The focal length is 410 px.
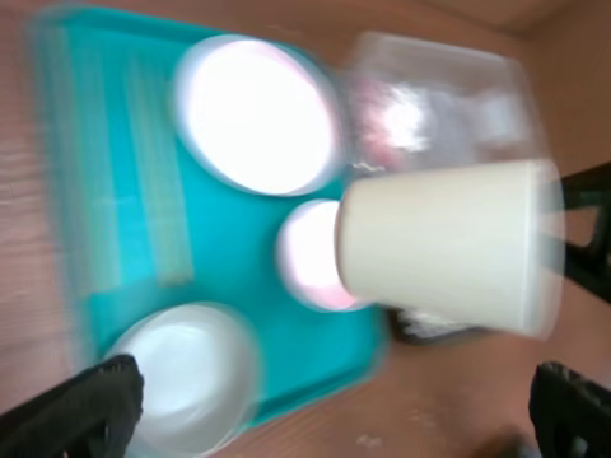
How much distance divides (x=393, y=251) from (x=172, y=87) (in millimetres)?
355

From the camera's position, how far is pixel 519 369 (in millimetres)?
637

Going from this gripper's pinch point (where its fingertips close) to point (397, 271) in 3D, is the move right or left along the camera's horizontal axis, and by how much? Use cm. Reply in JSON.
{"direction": "right", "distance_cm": 3.2}

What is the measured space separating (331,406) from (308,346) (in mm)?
72

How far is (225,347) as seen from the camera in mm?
396

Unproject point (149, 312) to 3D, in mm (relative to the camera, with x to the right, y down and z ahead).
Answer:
(-138, 74, 380)

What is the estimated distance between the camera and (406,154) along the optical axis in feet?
1.876

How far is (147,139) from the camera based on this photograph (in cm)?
41.2

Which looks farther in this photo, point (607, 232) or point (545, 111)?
point (545, 111)

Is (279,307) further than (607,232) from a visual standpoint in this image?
Yes

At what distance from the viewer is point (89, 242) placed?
0.368 metres

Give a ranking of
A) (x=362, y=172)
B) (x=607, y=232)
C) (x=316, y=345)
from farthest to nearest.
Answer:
1. (x=362, y=172)
2. (x=316, y=345)
3. (x=607, y=232)

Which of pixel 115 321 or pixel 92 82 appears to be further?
pixel 92 82

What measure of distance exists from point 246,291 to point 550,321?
58.5cm

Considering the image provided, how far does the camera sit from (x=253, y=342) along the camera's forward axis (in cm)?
42.3

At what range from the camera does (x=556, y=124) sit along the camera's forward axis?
889 mm

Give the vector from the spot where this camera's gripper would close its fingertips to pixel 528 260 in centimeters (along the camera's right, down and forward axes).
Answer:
(7.4, -2.3, 4.8)

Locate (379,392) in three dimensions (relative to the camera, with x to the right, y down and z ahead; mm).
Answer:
(90, 196, 490)

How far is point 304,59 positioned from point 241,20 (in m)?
0.087

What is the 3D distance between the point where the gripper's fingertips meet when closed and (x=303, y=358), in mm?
368

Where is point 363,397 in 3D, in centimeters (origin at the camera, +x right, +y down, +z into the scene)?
(6.8, 19.6, 47.7)

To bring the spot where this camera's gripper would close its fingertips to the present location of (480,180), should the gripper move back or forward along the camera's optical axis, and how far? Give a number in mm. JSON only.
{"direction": "forward", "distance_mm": 65}

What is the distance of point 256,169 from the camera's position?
0.456 metres

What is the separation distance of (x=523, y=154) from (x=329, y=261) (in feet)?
1.354

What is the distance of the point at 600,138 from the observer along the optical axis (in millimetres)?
820

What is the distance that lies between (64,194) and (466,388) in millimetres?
540

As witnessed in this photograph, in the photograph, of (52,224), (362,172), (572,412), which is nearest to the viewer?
(572,412)
